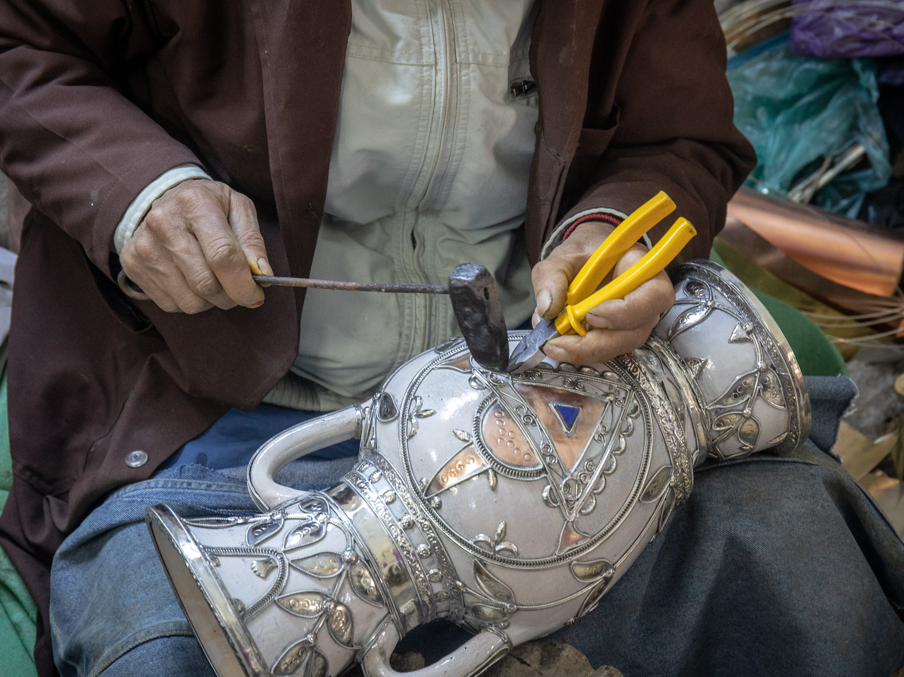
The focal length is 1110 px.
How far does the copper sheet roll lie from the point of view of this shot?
I'd say 52.5 inches.
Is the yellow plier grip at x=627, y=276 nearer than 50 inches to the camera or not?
yes
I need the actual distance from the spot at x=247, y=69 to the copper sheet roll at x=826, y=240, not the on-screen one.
Roughly 33.9 inches in a straight line.
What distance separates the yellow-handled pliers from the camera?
I'd say 25.5 inches.
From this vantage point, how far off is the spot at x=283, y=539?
About 23.6 inches.
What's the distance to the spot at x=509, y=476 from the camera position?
Estimated at 23.5 inches.
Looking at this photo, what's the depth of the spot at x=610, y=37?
30.1 inches, roughly.
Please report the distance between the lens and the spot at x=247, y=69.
Roughly 27.7 inches.
